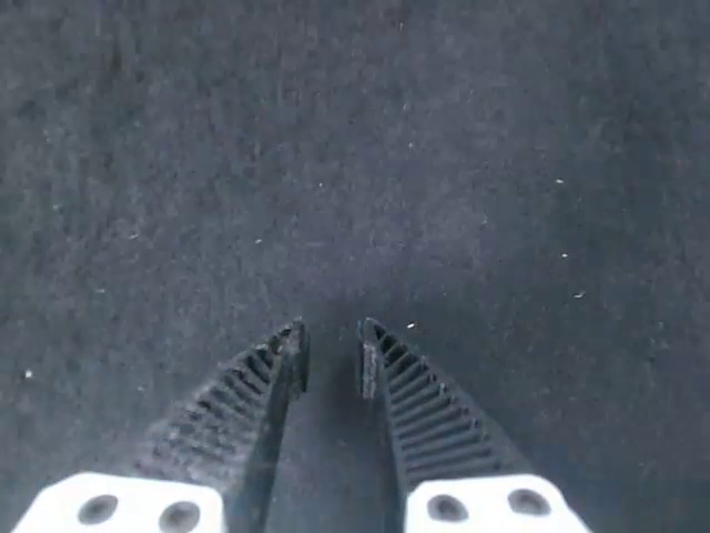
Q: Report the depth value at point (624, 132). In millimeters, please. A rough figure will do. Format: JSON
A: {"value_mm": 149}
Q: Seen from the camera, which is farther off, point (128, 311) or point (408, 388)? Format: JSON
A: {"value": "point (128, 311)"}
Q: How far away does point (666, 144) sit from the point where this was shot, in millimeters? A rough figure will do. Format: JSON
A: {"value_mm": 149}
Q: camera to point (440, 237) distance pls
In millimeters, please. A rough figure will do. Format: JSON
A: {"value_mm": 144}
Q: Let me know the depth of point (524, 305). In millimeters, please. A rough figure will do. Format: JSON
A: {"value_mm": 143}
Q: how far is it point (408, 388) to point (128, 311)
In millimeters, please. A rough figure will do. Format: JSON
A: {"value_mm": 82}
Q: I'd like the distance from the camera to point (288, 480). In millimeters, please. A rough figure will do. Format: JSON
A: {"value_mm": 136}
